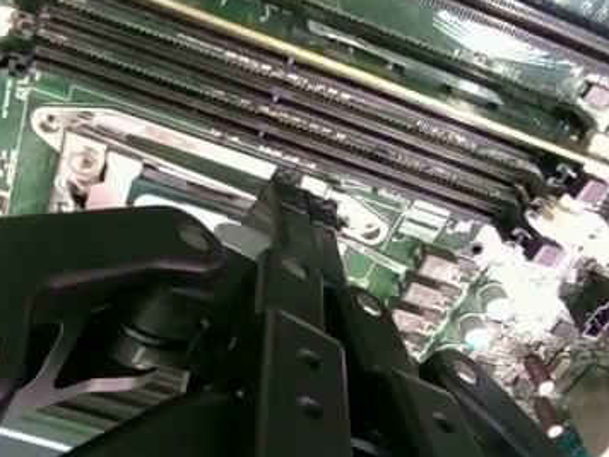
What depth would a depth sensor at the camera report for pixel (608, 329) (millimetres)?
215 millimeters
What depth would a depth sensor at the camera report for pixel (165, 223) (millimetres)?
111 millimeters
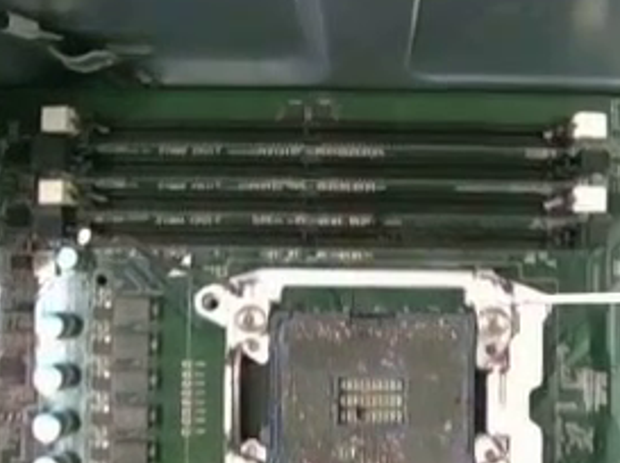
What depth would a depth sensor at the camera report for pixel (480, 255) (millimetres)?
261 millimeters
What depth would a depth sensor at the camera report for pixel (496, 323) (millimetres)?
255 millimeters
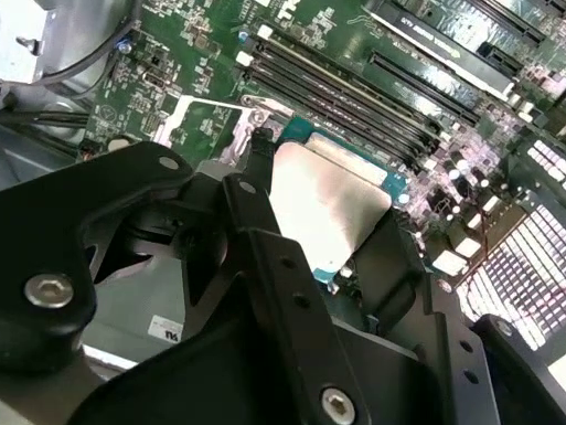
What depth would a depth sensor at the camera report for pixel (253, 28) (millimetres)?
286 millimeters
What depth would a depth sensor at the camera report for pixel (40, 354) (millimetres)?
59 millimeters
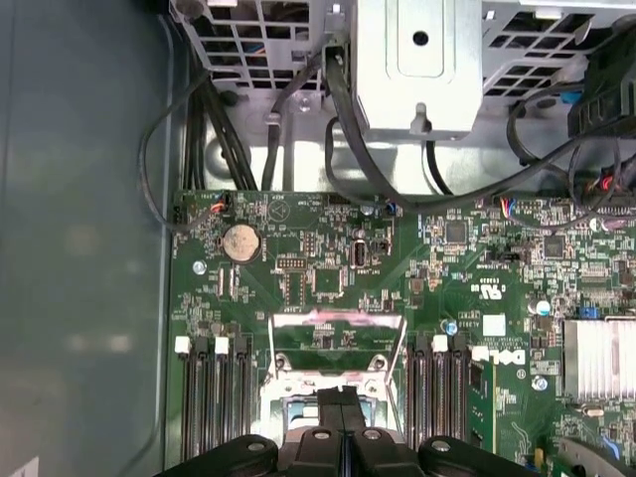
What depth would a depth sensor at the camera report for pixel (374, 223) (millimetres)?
227 millimeters
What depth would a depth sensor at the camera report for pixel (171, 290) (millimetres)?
222 millimeters
